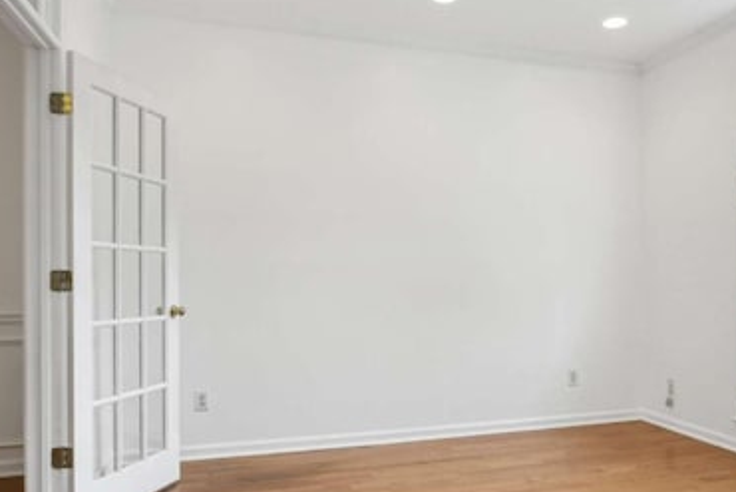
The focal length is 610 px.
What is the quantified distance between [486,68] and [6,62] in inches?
115

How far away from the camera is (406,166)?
13.6 feet

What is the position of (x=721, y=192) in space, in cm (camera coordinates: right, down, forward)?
(231, -35, 375)

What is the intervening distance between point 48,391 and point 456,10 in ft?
9.80

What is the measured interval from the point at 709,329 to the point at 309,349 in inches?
105

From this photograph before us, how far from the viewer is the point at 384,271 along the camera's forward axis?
408 cm

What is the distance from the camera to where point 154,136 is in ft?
11.1

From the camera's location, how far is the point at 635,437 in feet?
12.8

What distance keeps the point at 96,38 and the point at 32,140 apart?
1008 millimetres

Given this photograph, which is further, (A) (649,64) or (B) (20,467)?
(A) (649,64)

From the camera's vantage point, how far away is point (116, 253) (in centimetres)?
314

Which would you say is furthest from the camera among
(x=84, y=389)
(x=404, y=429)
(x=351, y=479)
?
(x=404, y=429)

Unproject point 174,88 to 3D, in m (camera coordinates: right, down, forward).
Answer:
(-1.14, -0.93, 3.93)

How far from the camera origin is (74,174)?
9.28 feet

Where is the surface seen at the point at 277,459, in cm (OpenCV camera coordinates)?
(-54, 132, 372)

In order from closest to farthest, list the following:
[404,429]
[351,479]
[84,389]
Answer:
[84,389]
[351,479]
[404,429]

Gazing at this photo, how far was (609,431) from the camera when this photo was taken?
4060 mm

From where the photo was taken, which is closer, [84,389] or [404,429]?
[84,389]

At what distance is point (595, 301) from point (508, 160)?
1248 mm

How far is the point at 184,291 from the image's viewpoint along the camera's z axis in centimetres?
384

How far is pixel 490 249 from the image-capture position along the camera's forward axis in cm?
424

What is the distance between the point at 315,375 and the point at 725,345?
2676 mm
